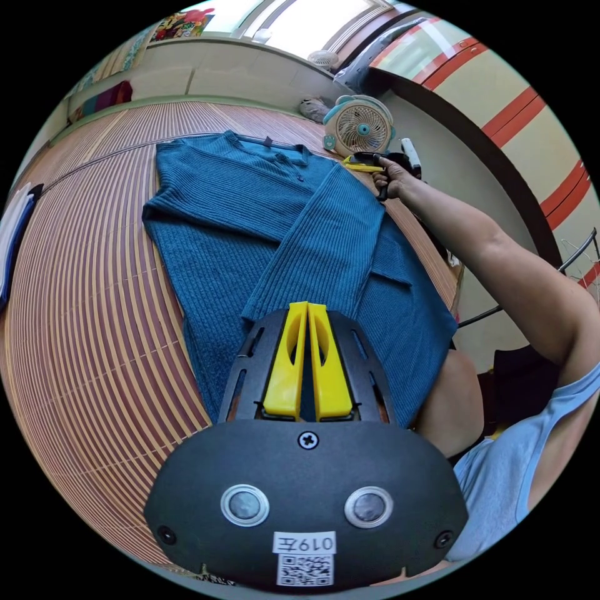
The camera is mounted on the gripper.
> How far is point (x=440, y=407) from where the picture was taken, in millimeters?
336 mm
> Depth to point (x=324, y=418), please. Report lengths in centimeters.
6.2 cm
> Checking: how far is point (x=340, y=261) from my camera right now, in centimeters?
28.5 cm
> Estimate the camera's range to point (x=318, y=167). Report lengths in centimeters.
42.8 cm
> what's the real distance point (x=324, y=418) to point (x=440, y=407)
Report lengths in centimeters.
50.6 cm
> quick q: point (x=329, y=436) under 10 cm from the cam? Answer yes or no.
yes
